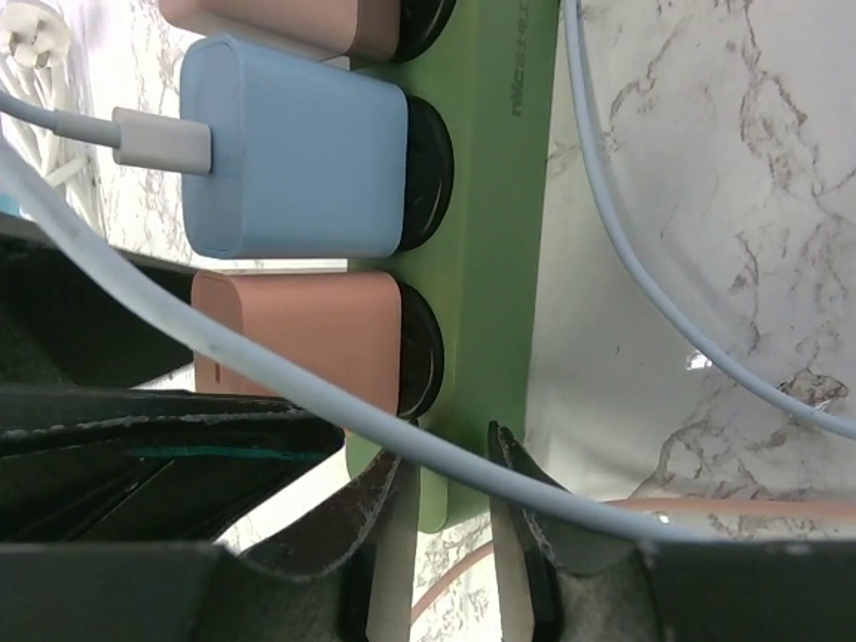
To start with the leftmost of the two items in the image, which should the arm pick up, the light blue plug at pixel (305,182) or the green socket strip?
the light blue plug
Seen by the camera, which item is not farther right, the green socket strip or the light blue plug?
the light blue plug
